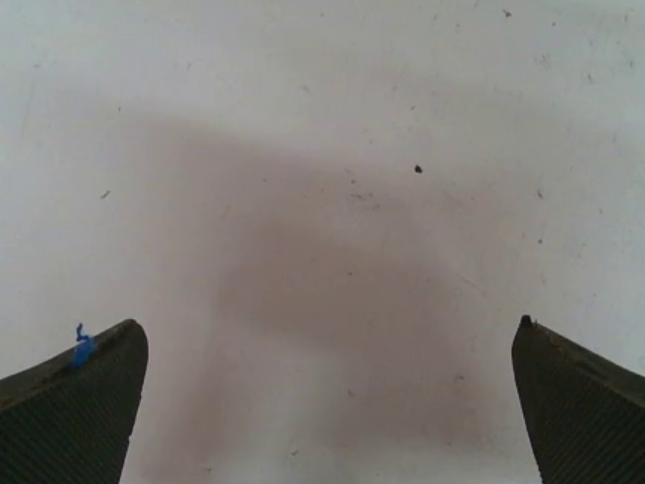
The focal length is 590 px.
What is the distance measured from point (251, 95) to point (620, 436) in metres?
0.175

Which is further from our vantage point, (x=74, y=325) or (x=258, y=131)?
(x=258, y=131)

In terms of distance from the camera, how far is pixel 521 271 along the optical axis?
0.637 feet

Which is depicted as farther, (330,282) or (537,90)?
(537,90)

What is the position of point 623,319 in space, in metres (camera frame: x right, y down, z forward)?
(0.097, 0.025, 0.187)

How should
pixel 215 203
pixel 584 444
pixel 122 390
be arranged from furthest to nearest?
pixel 215 203 > pixel 122 390 > pixel 584 444

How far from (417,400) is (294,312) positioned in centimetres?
4.8

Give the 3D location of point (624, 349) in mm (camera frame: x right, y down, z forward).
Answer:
(96, 34, 183)

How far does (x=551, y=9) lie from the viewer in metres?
0.234

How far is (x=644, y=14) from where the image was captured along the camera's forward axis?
0.761 feet

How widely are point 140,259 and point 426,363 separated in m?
0.102

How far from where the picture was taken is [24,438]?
90 millimetres

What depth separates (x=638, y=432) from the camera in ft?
0.288

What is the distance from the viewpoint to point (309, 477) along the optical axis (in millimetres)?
173

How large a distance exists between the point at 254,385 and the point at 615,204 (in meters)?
0.137

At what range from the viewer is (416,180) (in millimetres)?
209

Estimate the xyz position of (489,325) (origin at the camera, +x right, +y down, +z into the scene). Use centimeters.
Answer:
(5.4, 2.7, 18.8)

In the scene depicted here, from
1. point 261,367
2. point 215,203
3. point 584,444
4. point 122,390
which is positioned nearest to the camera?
point 584,444

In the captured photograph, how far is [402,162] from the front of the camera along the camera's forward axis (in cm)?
21.2

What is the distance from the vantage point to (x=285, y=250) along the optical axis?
20.1 centimetres

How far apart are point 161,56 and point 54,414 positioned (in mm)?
169

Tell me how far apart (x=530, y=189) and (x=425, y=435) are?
92 mm

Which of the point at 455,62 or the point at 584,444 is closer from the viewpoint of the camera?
the point at 584,444
